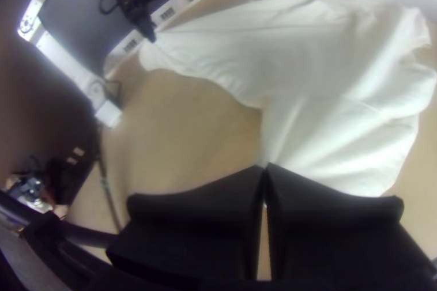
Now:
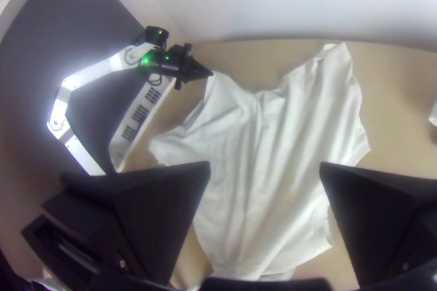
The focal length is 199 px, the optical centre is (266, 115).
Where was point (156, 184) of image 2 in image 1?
on the gripper
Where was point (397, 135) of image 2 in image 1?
[434, 100]
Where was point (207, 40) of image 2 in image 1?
out of view
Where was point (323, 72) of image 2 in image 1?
[365, 19]
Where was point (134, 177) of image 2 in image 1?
on the gripper
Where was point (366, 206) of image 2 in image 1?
on the gripper
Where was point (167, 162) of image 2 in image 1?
[161, 64]
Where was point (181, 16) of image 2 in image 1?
out of view
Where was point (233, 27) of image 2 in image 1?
out of view
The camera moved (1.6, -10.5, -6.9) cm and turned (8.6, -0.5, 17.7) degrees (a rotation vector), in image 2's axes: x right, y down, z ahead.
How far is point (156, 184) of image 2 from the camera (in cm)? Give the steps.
In image 1: it moves with the camera, so can't triangulate
Depth by eye ≈ 6.1 cm
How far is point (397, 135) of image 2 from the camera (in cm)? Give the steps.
In image 1: (434, 100)
Lens distortion: too large to triangulate
Depth by eye ≈ 30.1 cm
